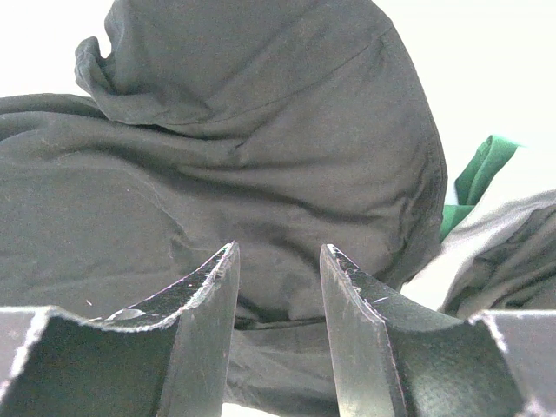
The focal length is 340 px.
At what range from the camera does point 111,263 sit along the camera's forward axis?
35.2 centimetres

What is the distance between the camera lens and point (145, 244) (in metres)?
0.34

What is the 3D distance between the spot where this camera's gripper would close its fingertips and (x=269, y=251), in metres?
0.16

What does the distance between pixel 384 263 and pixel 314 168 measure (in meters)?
0.10

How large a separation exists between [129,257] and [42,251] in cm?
10.2

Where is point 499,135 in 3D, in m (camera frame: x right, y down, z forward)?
(0.161, -0.055, 0.248)

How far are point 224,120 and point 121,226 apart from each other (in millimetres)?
153

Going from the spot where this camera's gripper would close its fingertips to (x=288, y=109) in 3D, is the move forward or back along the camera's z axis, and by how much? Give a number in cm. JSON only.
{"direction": "forward", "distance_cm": 11.6}

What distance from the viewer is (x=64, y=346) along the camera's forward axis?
3.7 centimetres

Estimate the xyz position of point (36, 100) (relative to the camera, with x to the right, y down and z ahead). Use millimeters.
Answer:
(-217, -98, 296)

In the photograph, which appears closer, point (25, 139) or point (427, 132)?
point (427, 132)

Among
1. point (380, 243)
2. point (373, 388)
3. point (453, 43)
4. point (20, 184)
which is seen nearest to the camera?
point (373, 388)

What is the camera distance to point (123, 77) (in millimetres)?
264

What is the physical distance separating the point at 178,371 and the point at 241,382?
34.9 cm

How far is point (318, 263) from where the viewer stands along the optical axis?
30.5 cm

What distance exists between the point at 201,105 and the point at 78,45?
0.327ft

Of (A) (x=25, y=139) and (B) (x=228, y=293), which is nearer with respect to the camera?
(B) (x=228, y=293)

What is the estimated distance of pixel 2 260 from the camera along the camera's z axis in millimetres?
373

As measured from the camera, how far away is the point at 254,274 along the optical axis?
32.2cm

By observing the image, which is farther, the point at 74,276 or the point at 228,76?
the point at 74,276

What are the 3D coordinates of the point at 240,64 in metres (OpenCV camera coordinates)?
(-0.032, -0.112, 0.259)

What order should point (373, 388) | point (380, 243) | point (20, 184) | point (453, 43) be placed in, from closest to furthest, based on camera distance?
point (373, 388) → point (453, 43) → point (380, 243) → point (20, 184)

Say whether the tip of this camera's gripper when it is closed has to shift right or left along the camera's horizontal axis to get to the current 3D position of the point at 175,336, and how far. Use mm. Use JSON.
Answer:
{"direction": "left", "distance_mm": 18}

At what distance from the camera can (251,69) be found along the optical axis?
259 mm

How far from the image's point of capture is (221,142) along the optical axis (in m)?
0.28

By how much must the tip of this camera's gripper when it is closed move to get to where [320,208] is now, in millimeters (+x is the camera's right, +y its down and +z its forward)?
(34, -19, 141)
